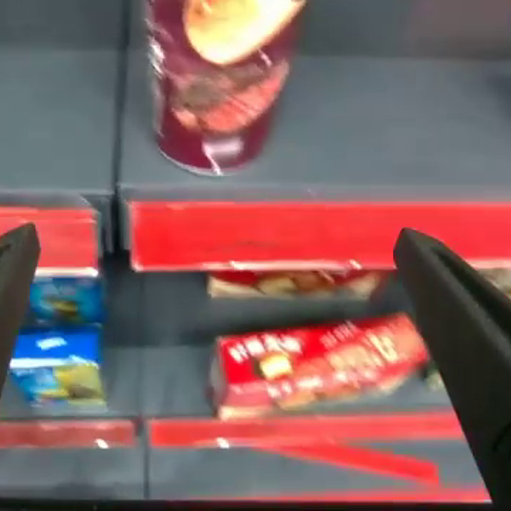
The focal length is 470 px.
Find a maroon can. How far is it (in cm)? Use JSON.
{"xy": [217, 78], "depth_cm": 20.2}
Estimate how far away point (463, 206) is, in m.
0.249
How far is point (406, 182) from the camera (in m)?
0.251
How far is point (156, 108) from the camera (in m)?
0.235
